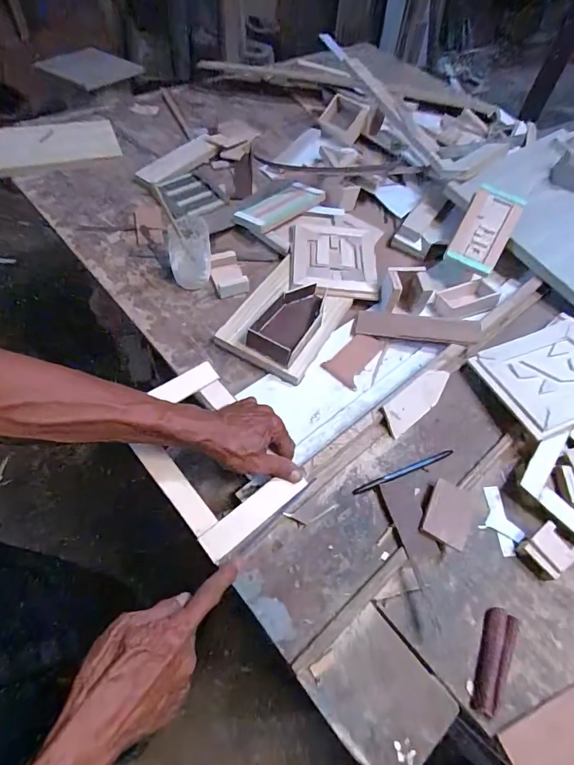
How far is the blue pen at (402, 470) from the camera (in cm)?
53.6
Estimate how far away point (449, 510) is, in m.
0.494
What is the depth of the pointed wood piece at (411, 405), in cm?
57.4
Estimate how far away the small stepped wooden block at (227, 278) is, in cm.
69.7
